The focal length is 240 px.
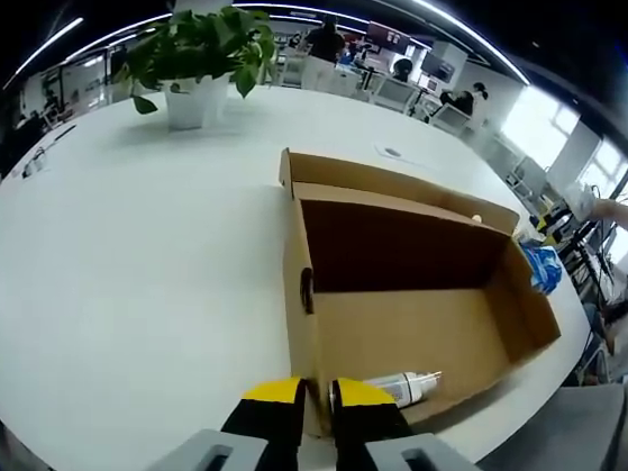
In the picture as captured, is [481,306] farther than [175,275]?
Yes

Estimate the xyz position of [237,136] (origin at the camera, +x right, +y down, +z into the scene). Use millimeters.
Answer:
(-154, -205, 436)

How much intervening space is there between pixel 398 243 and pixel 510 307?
20.2cm

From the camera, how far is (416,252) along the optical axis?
0.221m

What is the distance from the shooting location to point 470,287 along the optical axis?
275 millimetres

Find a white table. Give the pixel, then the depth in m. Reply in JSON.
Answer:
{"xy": [118, 269], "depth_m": 0.192}

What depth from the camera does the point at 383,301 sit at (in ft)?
0.753

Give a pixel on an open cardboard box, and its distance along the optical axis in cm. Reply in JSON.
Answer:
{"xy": [399, 302], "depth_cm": 23.2}

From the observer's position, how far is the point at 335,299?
0.220 metres

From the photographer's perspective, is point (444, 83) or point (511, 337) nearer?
point (511, 337)

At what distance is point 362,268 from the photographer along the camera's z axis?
0.224m

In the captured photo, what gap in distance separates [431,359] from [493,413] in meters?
0.122

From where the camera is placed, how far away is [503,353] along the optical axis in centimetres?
20.7

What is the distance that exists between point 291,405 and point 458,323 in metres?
0.242

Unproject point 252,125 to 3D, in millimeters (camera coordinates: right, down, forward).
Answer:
(-141, -257, 491)

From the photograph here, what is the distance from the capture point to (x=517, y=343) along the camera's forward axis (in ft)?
0.649

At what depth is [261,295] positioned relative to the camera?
0.697 ft

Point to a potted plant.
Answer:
[199, 61]

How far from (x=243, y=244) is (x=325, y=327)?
125mm
